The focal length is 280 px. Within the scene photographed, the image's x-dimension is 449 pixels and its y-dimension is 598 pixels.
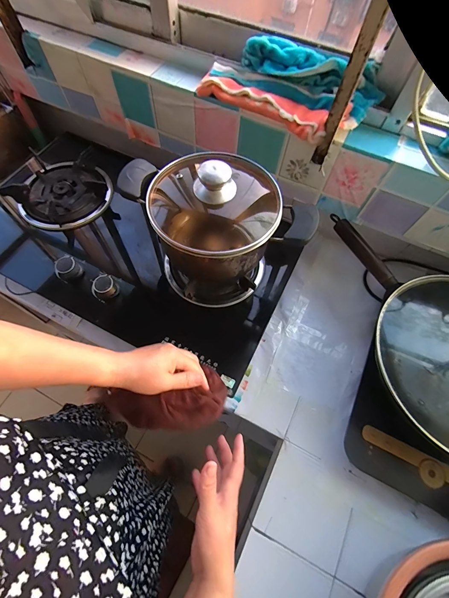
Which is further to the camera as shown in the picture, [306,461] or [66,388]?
[66,388]

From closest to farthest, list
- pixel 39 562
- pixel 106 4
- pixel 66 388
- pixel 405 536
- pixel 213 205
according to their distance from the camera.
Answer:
pixel 39 562, pixel 213 205, pixel 405 536, pixel 106 4, pixel 66 388

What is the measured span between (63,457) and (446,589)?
531mm

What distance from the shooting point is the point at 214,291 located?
0.564 metres

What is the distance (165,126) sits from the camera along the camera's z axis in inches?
24.64

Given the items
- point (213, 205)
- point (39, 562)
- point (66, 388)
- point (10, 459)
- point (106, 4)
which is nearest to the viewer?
point (39, 562)

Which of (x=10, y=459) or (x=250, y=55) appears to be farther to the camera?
(x=250, y=55)

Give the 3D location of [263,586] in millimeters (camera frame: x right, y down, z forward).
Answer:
(72, 529, 513)

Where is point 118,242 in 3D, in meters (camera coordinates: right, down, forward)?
(-0.495, -0.265, 1.307)

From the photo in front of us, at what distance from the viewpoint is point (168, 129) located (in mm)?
626

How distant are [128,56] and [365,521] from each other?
3.252 ft

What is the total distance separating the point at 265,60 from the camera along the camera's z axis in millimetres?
489

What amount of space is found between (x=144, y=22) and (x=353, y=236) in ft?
1.897

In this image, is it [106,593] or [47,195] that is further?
[47,195]

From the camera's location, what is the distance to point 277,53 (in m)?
0.478

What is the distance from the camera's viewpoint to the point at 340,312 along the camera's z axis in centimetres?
66.3

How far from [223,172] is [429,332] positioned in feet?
1.975

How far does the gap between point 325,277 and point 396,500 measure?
0.464 m

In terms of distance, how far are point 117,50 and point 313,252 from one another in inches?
23.82

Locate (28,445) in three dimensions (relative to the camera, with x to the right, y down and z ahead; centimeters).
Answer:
(-18.5, 13.8, 26.3)

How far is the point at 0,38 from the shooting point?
621mm

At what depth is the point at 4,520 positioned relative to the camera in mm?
204

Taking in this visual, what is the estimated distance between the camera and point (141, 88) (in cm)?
56.7
